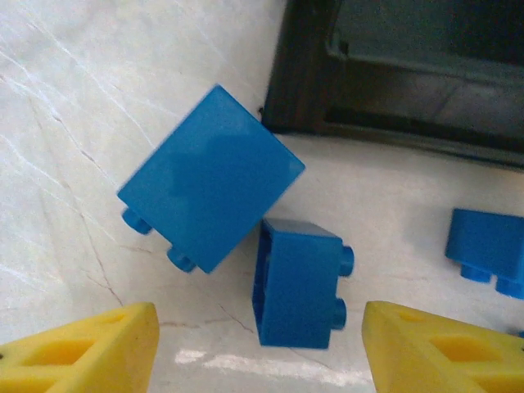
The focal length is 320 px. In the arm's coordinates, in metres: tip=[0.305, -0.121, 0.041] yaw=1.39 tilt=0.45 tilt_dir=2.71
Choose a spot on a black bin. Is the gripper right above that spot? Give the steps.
Black bin: at (393, 74)
Where the gripper would land: (260, 319)
Offset right in the image ~ 0.031 m
Offset up in the image ~ 0.065 m
Image right, in the arm's axes = (cos(yaw), sin(yaw)) = (cos(1.39), sin(1.39)) = (0.180, 0.984)
Image up, in the arm's axes = (-sin(yaw), cos(yaw)) = (-0.984, 0.180)
Move = offset right * image right + offset up * image up = 0.031 * (0.180, 0.984) + 0.065 * (-0.984, 0.180) = (-0.058, 0.042) m
Goal = tip + move = (0.305, -0.121) + (-0.058, 0.042) = (0.247, -0.079) m
Length of the move = sqrt((-0.058)**2 + 0.042**2) = 0.072 m
Lined up (within 0.02 m)? 0.072 >= 0.02, so no
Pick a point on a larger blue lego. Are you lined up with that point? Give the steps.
Larger blue lego: at (211, 191)
Where the gripper would land: (260, 319)
Offset right in the image ~ -0.014 m
Offset up in the image ~ 0.036 m
Image right, in the arm's axes = (cos(yaw), sin(yaw)) = (cos(1.39), sin(1.39)) = (0.180, 0.984)
Image up, in the arm's axes = (-sin(yaw), cos(yaw)) = (-0.984, 0.180)
Move = offset right * image right + offset up * image up = -0.014 * (0.180, 0.984) + 0.036 * (-0.984, 0.180) = (-0.038, -0.007) m
Goal = tip + move = (0.305, -0.121) + (-0.038, -0.007) = (0.267, -0.128) m
Length of the move = sqrt((-0.038)**2 + (-0.007)**2) = 0.039 m
Lined up (within 0.02 m)? 0.039 >= 0.02, so no
